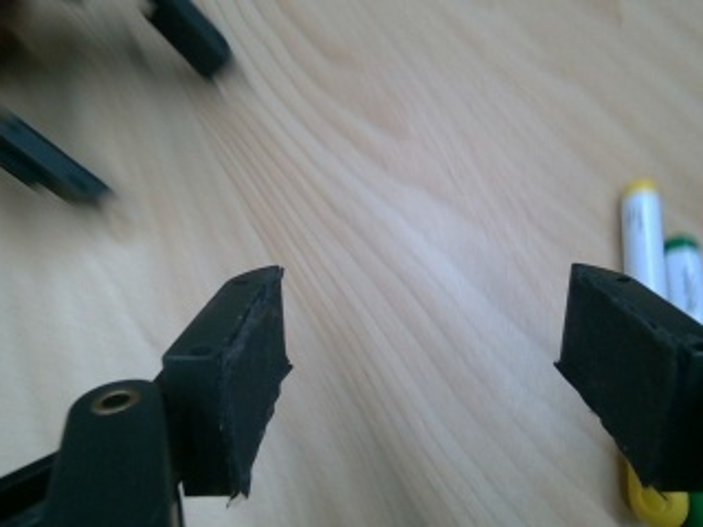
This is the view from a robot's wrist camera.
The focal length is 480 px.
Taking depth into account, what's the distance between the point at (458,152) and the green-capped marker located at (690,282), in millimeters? Approx. 109mm.
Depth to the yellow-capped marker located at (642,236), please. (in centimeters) Approx. 18.3cm.
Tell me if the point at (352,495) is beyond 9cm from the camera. Yes.
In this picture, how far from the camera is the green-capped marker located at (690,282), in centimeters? Approx. 17.3cm.
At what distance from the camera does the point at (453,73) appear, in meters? Approx. 0.243m.
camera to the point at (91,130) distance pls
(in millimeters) Approx. 219mm.
